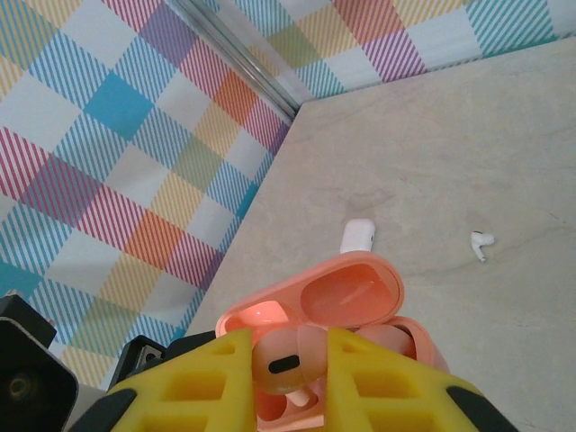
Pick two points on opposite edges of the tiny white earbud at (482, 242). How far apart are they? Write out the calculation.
Actual span: about 3.0 cm
Opposite edges: (482, 232), (482, 261)
Span in pixels = 261 - 232 = 29 px
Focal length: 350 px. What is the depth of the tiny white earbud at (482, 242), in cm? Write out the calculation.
Distance = focal length * actual span / span in pixels = 350 * 3.0 / 29 = 36.2 cm
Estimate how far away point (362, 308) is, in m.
0.102
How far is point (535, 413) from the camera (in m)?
0.285
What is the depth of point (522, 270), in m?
0.343
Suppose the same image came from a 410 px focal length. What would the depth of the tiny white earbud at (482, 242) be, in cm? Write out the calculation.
Distance = focal length * actual span / span in pixels = 410 * 3.0 / 29 = 42.4 cm
